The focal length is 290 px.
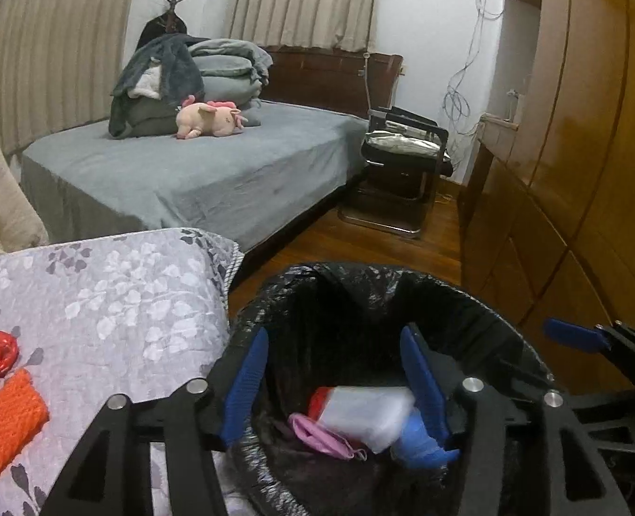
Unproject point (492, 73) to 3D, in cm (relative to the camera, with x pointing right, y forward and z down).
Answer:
(132.4, 157.8, -142.9)

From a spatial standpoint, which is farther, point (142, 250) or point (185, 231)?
point (185, 231)

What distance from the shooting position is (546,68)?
1.850 feet

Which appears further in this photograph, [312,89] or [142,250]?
[312,89]

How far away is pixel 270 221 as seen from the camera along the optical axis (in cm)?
103.4

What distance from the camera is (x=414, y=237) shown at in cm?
152.7

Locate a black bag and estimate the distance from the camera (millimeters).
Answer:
(358, 282), 311 millimeters

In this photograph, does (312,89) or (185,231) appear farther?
(312,89)

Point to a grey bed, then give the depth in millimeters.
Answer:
(193, 174), 687 millimeters

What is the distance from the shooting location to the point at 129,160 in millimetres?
757

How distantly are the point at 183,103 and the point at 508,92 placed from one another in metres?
1.939

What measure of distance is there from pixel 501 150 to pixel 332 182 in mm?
865

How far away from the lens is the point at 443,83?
178.2 centimetres

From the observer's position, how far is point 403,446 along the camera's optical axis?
24.8 centimetres

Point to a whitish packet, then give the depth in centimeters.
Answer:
[367,414], 28.4 centimeters

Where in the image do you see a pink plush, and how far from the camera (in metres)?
(212, 120), 1.042 metres

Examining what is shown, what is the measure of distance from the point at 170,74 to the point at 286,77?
1.432 m

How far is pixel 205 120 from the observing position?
1035mm

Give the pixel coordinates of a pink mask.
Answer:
(325, 438)

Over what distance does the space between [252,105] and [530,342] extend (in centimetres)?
150.2

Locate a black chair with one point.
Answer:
(405, 160)

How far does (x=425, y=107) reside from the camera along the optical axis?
1.932 metres

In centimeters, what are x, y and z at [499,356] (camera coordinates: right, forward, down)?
(21.9, 28.5, 12.1)
